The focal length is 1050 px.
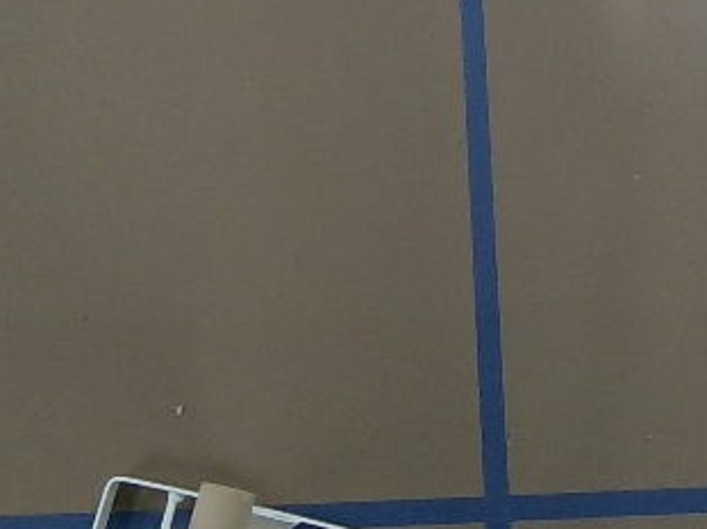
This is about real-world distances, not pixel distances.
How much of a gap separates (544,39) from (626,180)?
0.073m

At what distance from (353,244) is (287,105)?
2.68 inches

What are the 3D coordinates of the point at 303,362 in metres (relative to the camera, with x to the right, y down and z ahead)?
(-0.020, 0.040, 0.438)

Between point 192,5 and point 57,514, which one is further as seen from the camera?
point 192,5

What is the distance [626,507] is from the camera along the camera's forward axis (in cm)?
42.2

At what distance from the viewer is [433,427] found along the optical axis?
0.430m

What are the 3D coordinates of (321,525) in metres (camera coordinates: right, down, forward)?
(-0.012, 0.101, 0.416)

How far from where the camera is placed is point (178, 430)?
0.435m

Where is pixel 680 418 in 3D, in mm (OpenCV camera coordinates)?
(134, 63, 427)

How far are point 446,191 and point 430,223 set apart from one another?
16mm

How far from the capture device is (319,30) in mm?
464

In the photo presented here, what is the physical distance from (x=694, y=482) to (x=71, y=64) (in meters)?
0.316

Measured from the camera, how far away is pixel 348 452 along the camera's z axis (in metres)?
0.430

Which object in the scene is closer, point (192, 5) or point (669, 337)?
point (669, 337)

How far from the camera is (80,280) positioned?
44.8cm

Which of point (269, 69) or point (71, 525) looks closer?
point (71, 525)

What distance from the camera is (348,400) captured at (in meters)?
0.434

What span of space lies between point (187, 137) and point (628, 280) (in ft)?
0.648

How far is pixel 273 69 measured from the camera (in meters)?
0.461

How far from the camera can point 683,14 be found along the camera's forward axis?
0.458 metres

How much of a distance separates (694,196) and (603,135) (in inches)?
1.85
